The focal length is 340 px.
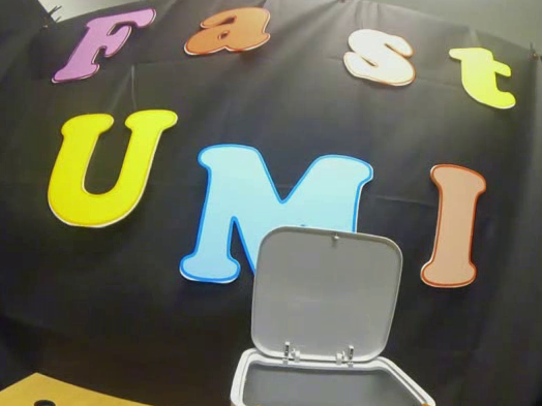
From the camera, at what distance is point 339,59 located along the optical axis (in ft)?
2.42

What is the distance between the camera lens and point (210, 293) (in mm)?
603

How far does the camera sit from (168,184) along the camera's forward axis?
654 millimetres

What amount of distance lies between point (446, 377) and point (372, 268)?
19.14 inches

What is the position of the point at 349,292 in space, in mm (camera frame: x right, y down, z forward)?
(100, 131, 402)

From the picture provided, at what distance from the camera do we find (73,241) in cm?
63.7

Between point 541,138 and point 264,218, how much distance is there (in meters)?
0.76

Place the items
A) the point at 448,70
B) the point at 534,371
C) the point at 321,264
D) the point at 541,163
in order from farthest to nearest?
1. the point at 448,70
2. the point at 541,163
3. the point at 534,371
4. the point at 321,264

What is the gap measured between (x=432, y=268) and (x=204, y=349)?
0.51m

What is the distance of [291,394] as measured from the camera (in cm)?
38.1

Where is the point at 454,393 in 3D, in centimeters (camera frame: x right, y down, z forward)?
(43.3, 51.3, 58.0)

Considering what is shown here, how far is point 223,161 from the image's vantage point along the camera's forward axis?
651 millimetres

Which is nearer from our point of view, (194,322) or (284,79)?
(194,322)

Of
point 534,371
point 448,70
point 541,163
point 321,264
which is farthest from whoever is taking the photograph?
point 448,70

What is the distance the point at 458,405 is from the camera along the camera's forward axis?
570mm

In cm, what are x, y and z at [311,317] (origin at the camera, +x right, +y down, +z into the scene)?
(5.0, 16.8, 40.2)

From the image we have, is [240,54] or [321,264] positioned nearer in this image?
[321,264]

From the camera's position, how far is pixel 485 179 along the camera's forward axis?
25.58 inches

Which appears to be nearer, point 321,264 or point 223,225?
point 321,264

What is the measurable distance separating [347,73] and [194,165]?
0.42 meters

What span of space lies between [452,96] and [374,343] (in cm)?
69.6

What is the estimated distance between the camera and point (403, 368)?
591 mm

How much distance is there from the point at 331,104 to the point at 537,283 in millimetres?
675
